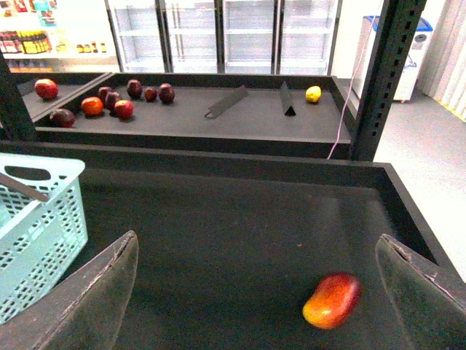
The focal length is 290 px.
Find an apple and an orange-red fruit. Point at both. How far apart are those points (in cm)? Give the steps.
Apple: at (46, 87), depth ~ 141.1 cm
Orange-red fruit: at (333, 300), depth ~ 45.3 cm
Gap across the image ~ 125.2 cm
Depth gap = 141.1 - 45.3 = 95.8 cm
Distance = sqrt(gap across the image**2 + depth gap**2) = sqrt(125.2**2 + 95.8**2) = 157.6 cm
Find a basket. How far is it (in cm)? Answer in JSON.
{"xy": [42, 235], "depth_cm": 48.4}
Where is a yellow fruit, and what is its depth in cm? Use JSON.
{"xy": [313, 92], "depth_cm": 127.6}
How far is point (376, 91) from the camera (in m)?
0.68
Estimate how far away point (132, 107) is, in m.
1.21
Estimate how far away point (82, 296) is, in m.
0.07
